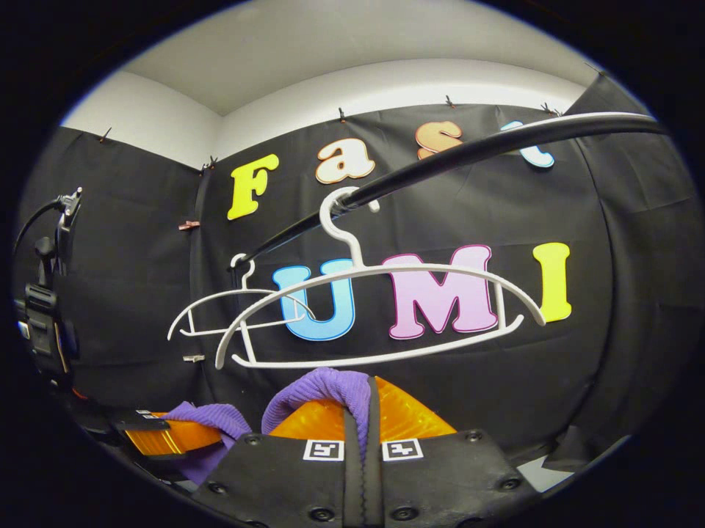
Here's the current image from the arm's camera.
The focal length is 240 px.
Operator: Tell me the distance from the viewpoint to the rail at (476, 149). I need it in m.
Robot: ~0.122 meters
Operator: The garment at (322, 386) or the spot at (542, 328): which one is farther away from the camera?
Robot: the spot at (542, 328)
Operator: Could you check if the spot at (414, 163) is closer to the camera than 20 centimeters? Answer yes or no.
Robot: yes
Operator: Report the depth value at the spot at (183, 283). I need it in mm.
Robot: ~933 millimeters
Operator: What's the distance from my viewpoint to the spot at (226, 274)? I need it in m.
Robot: ~0.896 meters
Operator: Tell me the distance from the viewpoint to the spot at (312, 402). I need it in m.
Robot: ~0.103 meters
